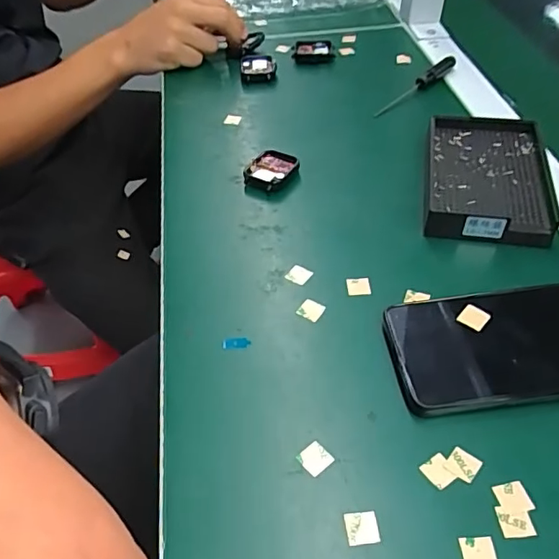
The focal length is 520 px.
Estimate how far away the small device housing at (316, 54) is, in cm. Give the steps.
Opposite edges: (292, 54), (334, 53)
True size across the view ≈ 4.7 cm
Apparent size = sqrt((334 - 292)^2 + (54 - 53)^2) = 42 px
Depth = focal length * true size / apparent size = 520 * 4.7 / 42 = 58.2 cm
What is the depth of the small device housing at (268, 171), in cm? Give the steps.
Opposite edges: (243, 171), (298, 171)
True size across the view ≈ 4.7 cm
Apparent size = 298 - 243 = 55 px
Depth = focal length * true size / apparent size = 520 * 4.7 / 55 = 44.4 cm
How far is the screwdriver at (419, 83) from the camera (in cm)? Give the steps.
Opposite edges: (377, 117), (454, 57)
True size across the view ≈ 10.0 cm
Apparent size = sqrt((454 - 377)^2 + (117 - 57)^2) = 98 px
Depth = focal length * true size / apparent size = 520 * 10.0 / 98 = 53.1 cm
